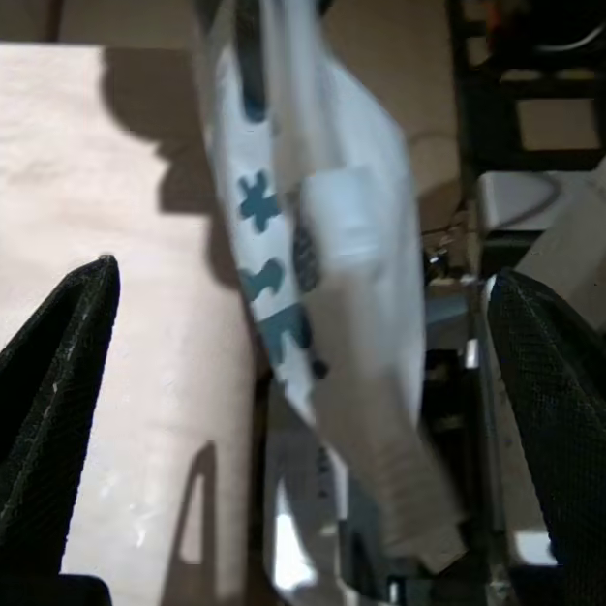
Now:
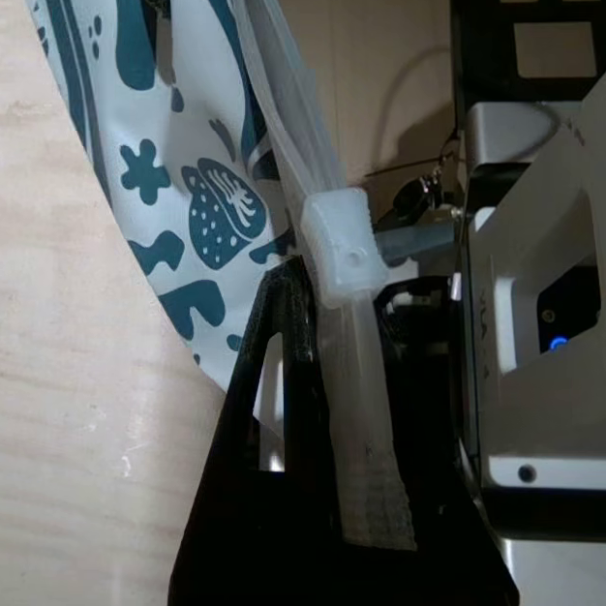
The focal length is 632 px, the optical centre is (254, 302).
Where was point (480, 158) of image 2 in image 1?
[491, 226]
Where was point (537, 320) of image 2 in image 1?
hidden
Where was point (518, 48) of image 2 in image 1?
[521, 123]
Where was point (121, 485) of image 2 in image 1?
[134, 557]
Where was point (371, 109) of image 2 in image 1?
hidden
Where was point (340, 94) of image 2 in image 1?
hidden
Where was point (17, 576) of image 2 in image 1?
out of view
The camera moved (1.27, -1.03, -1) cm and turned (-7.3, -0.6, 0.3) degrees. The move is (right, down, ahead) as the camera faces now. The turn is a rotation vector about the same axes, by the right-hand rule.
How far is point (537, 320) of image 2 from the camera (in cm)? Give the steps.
Match in image 1: hidden, so can't triangulate
Estimated depth ≈ 42.4 cm
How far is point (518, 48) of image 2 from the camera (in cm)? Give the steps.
Match in image 1: (521, 123)
Lens distortion: small
Without the rotation = (521, 123) rotated by (7.3, 0.6, -0.3) degrees = (540, 30)
Shift in x = 540 - 518 = 22 px
Pixels from centre = 540 - 254 = 286 px
Depth = (focal length * move right - pixels from centre * move ahead) / shift = (632 * 1.27 - 286 * (-1)) / 22 = (802.64 - (-286)) / 22 = 1088.64 / 22 = 49.5 cm
